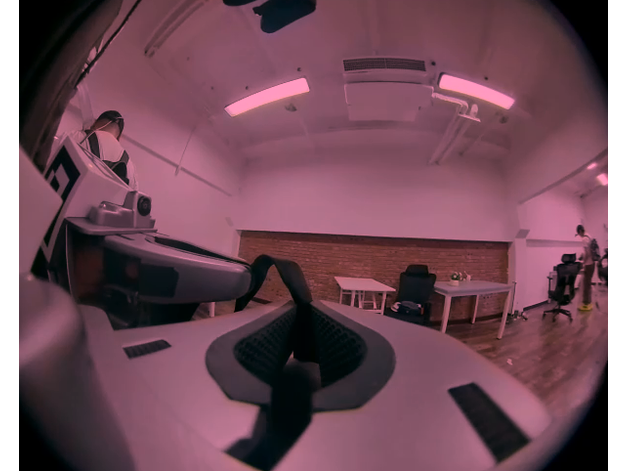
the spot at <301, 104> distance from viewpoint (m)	1.83
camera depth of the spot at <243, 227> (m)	2.89
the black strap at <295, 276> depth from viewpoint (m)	0.10
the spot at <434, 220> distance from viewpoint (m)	2.00
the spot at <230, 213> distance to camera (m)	2.91
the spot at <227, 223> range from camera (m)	2.85
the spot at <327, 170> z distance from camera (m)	2.58
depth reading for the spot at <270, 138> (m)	2.50
